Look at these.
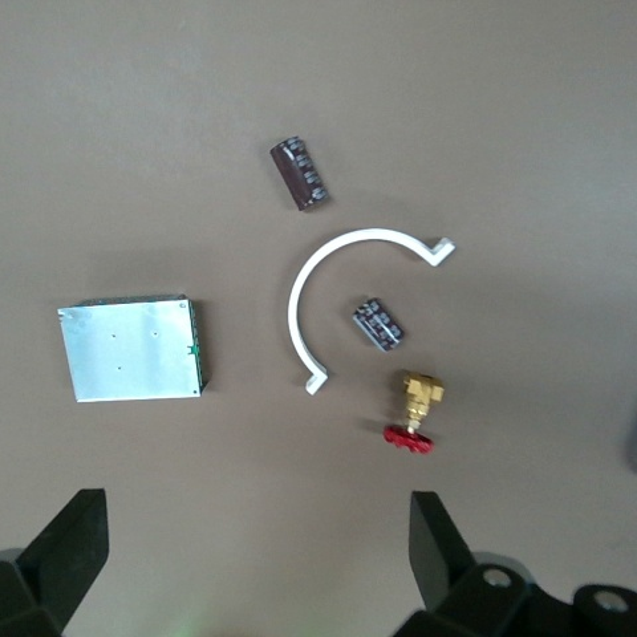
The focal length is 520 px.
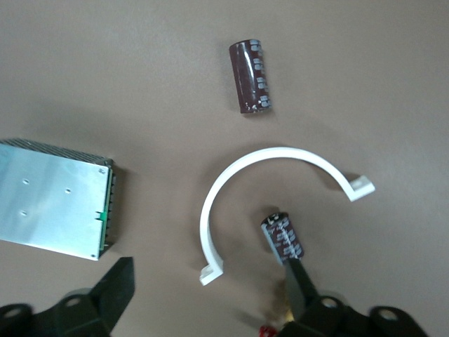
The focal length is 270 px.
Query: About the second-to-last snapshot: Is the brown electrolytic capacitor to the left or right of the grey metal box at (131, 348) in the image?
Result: right
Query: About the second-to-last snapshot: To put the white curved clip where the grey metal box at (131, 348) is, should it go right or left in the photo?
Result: left
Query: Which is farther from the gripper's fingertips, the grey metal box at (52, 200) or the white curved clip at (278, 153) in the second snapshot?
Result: the grey metal box
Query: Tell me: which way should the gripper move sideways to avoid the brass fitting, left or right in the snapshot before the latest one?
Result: left
